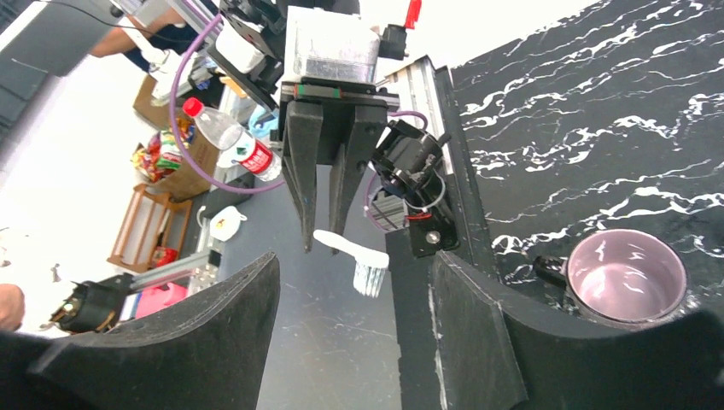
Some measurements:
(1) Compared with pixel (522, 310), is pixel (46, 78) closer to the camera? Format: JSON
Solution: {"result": false}
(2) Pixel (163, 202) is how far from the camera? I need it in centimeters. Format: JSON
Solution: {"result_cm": 231.6}
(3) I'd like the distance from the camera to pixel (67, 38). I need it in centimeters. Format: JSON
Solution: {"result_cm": 69.7}
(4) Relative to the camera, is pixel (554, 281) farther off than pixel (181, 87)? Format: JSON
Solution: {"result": false}
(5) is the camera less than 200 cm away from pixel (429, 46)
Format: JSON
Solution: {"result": true}
